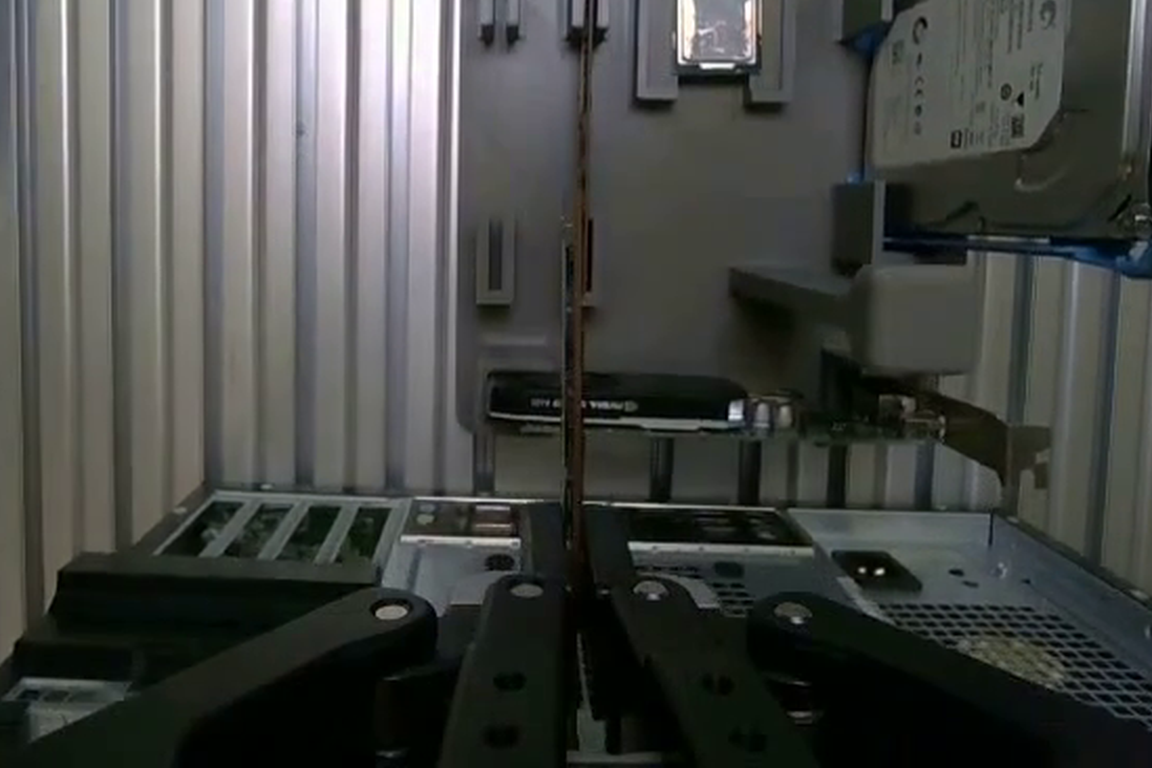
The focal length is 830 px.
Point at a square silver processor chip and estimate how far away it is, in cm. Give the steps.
Location: (716, 17)
Edges: (676, 29), (758, 29)
Apparent span = 758 - 676 = 82 px
True span ≈ 3.3 cm
Distance = focal length × true span / apparent span = 830 × 3.3 / 82 = 33.4 cm
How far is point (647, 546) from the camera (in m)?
0.309
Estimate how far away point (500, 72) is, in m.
0.344
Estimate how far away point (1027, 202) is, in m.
0.243
